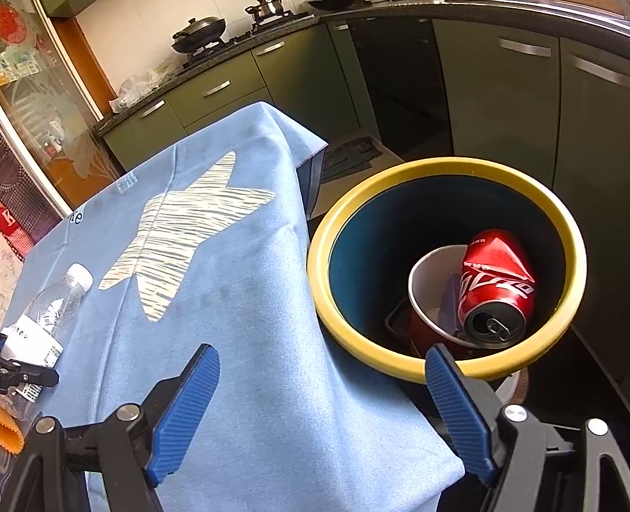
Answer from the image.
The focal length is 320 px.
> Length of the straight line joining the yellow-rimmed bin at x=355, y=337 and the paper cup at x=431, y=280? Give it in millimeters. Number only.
157
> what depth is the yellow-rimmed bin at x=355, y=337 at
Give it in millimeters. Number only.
198
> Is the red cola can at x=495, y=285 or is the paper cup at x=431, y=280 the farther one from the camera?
paper cup
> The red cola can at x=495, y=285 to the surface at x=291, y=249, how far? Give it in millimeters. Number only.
162
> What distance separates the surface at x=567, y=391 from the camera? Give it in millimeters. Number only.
561
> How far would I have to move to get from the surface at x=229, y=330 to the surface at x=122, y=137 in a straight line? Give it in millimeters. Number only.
1622
